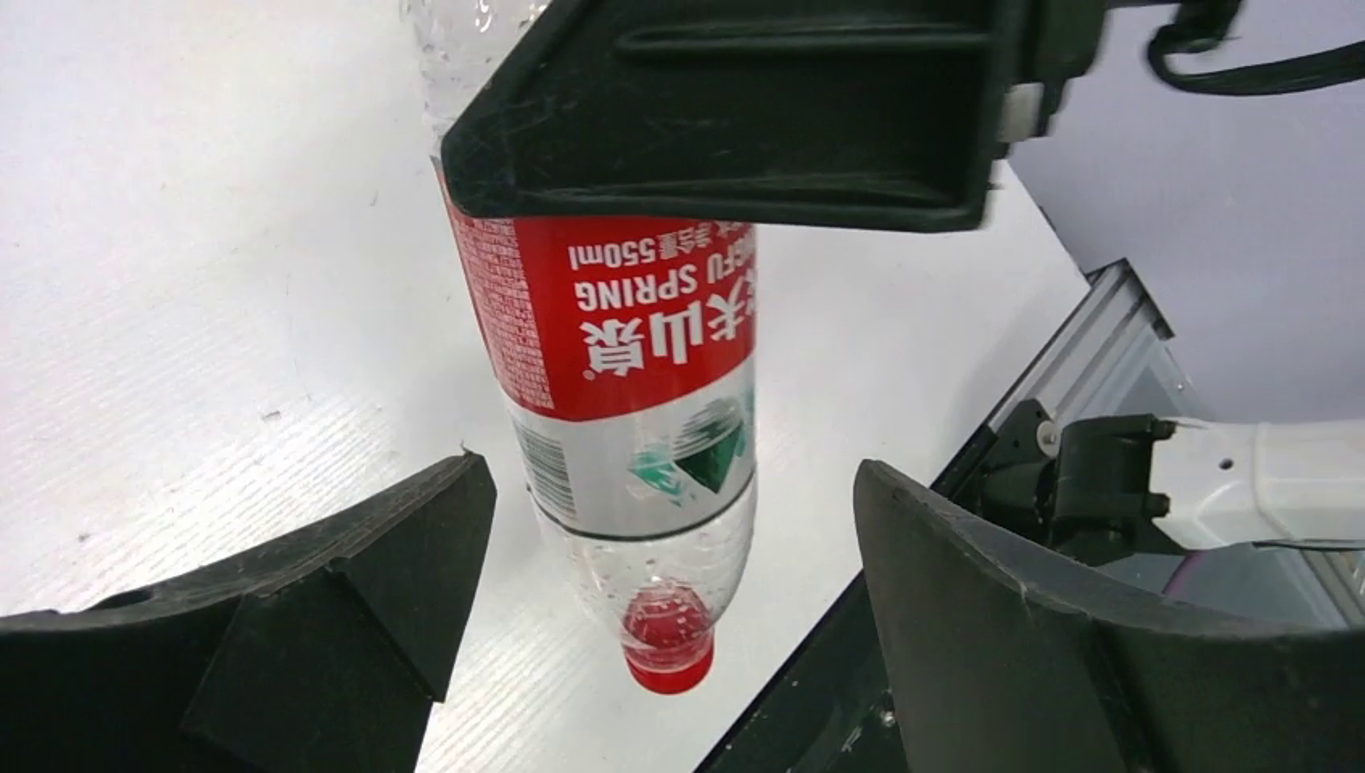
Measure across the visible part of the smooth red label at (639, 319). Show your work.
Actual span ≈ 5.7 cm
Edges: (478, 311), (754, 326)
Apparent span = √((754 − 478)² + (326 − 311)²) = 276 px
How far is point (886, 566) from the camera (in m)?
0.122
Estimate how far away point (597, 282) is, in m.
0.125
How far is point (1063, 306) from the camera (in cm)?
62.1
